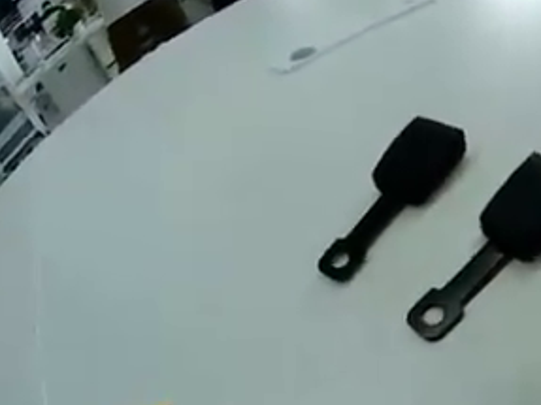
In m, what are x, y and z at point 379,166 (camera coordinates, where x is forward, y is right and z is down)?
(0.308, 0.086, -0.029)

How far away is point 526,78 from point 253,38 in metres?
0.494

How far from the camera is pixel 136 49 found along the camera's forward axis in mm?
2543

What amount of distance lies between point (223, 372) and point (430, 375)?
148 mm

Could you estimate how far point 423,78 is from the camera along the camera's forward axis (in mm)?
410

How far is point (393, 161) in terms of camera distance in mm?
303

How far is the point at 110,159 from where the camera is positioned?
602mm

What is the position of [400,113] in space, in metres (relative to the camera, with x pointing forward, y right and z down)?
(0.380, 0.128, -0.091)

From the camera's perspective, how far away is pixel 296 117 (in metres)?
0.449

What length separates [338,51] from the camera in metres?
0.530

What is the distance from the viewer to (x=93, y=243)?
46.5cm

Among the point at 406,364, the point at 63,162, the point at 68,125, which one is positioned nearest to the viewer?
the point at 406,364

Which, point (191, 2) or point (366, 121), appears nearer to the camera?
point (366, 121)

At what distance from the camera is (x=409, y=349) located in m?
0.225

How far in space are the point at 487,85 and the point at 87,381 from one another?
499 mm

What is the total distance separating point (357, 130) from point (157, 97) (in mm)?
437

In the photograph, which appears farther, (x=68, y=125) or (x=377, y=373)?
(x=68, y=125)

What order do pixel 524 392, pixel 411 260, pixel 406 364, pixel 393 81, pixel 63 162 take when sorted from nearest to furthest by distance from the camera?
pixel 524 392 → pixel 406 364 → pixel 411 260 → pixel 393 81 → pixel 63 162

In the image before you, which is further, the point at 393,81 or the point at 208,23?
the point at 208,23

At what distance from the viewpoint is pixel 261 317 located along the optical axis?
291 millimetres

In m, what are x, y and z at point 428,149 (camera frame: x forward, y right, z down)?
(0.294, 0.123, -0.043)

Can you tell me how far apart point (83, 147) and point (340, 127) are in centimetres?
52.8

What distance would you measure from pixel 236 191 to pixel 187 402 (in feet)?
0.679
